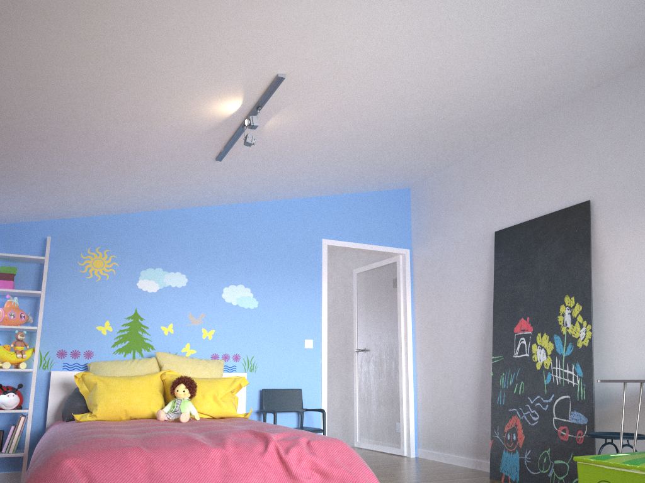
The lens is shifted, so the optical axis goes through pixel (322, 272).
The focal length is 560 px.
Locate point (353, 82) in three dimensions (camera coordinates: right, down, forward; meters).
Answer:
(0.17, -1.05, 3.06)

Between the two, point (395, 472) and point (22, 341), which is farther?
point (395, 472)

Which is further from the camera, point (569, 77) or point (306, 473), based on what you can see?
point (569, 77)

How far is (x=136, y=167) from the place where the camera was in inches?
146

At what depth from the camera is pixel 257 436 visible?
2.94 metres

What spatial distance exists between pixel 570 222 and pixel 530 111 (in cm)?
91

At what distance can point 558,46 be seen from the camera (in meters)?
3.15

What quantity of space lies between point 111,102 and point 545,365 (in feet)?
10.9

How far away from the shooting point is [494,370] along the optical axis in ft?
14.8

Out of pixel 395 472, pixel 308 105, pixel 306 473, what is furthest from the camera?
pixel 395 472

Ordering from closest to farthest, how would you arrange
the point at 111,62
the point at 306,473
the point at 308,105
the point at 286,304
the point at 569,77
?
the point at 111,62 < the point at 306,473 < the point at 308,105 < the point at 569,77 < the point at 286,304

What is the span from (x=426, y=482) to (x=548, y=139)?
281 centimetres

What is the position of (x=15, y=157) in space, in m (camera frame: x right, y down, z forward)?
(-1.73, -0.65, 3.14)

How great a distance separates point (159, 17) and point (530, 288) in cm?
331

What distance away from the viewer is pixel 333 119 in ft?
11.7

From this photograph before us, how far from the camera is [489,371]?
15.6ft

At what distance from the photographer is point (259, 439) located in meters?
2.90

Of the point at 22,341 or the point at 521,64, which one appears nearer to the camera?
the point at 521,64

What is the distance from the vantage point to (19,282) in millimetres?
4322

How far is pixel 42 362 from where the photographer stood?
429cm

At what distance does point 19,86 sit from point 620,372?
12.4 feet

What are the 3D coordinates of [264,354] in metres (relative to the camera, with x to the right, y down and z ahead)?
(-0.52, 0.75, 5.07)

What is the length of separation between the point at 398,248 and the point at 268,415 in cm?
221
